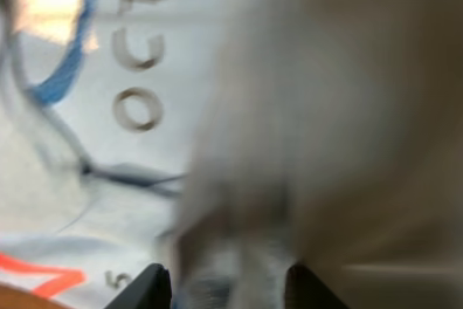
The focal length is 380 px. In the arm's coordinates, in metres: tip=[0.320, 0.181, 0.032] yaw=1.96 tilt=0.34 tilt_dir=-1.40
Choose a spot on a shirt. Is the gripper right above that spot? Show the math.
Shirt: at (89, 76)
Spot straight below the gripper: (255, 226)
Gap right in the picture ~ -0.057 m
Gap up in the picture ~ 0.043 m
Picture right, in the arm's axes = (cos(yaw), sin(yaw)) = (cos(1.96), sin(1.96)) = (-0.379, 0.925)
Picture up, in the arm's axes = (-sin(yaw), cos(yaw)) = (-0.925, -0.379)
Move = gap right * picture right + gap up * picture up = -0.057 * (-0.379, 0.925) + 0.043 * (-0.925, -0.379) = (-0.018, -0.069) m
New position = tip + move = (0.320, 0.181) + (-0.018, -0.069) = (0.302, 0.112) m
Length of the move = sqrt((-0.018)**2 + (-0.069)**2) = 0.071 m
Lined up (within 0.02 m)? 0.071 >= 0.02, so no
